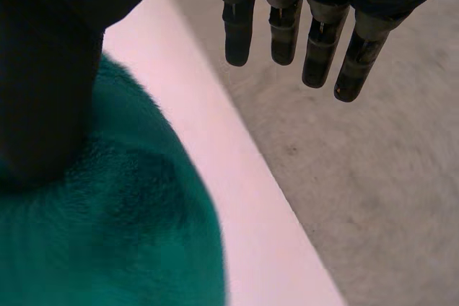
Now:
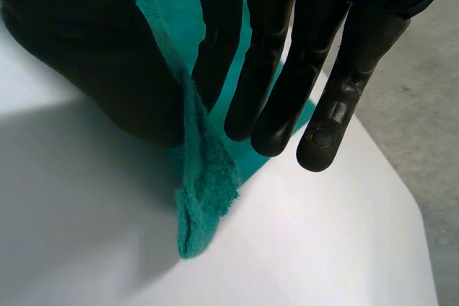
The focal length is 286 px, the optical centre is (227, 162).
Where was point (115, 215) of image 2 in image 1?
out of view
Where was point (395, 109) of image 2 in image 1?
[342, 237]
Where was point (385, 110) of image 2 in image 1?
[333, 236]
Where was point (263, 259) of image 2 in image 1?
out of view
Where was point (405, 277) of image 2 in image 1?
out of view
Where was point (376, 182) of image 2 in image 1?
out of view
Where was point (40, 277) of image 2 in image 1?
out of view
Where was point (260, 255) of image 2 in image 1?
out of view
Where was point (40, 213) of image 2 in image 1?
out of view
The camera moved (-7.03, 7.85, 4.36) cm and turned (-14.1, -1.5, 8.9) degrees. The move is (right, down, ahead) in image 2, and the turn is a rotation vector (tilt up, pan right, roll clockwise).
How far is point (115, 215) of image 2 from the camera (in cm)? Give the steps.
Match in image 1: out of view, so can't triangulate
Depth by eye ≈ 13.2 cm
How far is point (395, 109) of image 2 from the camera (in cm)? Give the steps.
Match in image 1: (342, 237)
Lens distortion: small
Corrected for the turn = (342, 237) rotated by (14.1, 1.5, -8.9) degrees = (352, 147)
Shift in x = 352 − 395 = -43 px
Pixels from centre = 352 − 227 = 125 px
Depth = (focal length × move right − pixels from centre × move ahead) / shift = (286 × (-7.03) − 125 × 4.36) / (-43) = (-2010.58 − 545) / (-43) = -2555.58 / (-43) = 59.4 cm
